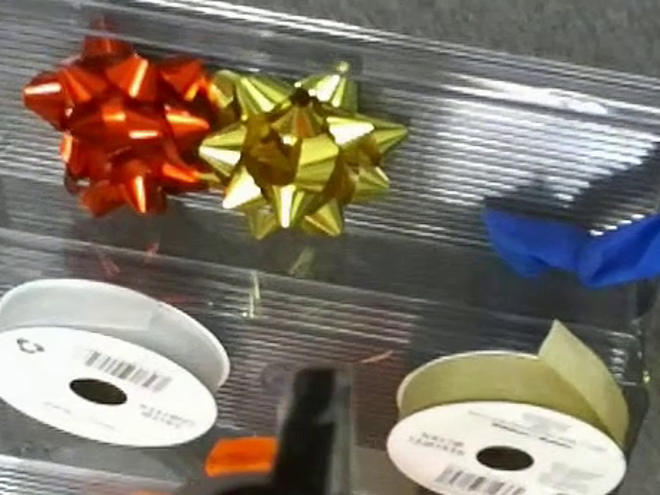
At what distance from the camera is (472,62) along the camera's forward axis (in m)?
0.36

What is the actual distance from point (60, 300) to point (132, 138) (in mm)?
60

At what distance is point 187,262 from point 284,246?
3.5 cm

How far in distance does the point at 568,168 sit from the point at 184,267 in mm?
142

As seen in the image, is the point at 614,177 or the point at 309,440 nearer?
the point at 309,440

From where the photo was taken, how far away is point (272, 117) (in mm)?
358

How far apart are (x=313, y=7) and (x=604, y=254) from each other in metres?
0.13

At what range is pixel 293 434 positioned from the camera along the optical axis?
13.3 cm

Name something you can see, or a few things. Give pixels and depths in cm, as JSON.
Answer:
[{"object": "red bow", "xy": [119, 125], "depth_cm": 36.9}, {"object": "white spool", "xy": [97, 358], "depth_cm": 36.0}]

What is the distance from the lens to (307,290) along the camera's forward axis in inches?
15.38

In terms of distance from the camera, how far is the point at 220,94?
14.43 inches

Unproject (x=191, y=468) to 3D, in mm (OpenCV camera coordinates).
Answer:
(-51, 84, 405)

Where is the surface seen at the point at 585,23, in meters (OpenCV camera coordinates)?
(0.085, -0.075, 0.351)

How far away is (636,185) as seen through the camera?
371 mm

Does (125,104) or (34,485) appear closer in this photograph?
(125,104)

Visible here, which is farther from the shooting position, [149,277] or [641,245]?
[149,277]

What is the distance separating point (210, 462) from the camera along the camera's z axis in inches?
15.66

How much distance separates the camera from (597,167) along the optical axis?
0.37 m
